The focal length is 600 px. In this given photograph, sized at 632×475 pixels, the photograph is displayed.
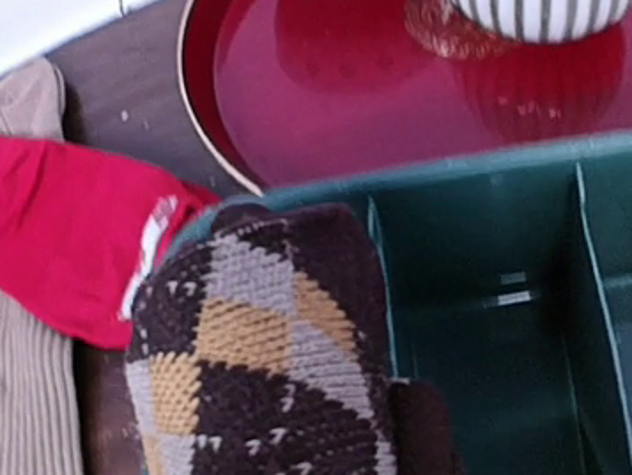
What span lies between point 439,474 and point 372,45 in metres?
0.247

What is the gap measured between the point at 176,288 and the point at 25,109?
0.297m

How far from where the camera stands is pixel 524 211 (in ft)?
0.570

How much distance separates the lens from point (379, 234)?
0.580ft

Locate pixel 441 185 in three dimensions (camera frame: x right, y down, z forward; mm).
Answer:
(35, -15, 165)

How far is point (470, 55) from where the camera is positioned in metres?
0.278

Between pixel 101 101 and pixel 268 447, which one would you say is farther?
pixel 101 101

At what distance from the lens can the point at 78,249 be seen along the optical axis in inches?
10.50

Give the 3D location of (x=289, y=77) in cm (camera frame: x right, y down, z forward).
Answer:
(-1.3, -8.1, 29.8)

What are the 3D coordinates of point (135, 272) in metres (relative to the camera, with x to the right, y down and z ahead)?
(-0.078, 0.015, 0.253)

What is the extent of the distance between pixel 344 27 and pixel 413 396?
0.817ft

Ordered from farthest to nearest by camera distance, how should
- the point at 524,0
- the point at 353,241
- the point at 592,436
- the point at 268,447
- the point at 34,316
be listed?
1. the point at 34,316
2. the point at 524,0
3. the point at 592,436
4. the point at 353,241
5. the point at 268,447

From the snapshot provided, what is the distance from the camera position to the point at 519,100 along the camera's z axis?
259 mm

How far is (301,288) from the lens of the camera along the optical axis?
0.095 meters

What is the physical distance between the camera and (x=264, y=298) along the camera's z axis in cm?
9.3

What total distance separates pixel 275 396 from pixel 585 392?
5.43 inches

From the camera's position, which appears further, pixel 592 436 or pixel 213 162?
pixel 213 162

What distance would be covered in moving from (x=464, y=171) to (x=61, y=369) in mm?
193

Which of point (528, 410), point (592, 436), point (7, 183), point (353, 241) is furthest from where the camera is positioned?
point (7, 183)

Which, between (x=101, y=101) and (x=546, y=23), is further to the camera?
(x=101, y=101)

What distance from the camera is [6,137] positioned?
323 millimetres

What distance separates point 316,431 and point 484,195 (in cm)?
10.6

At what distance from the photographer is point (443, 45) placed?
0.936 ft
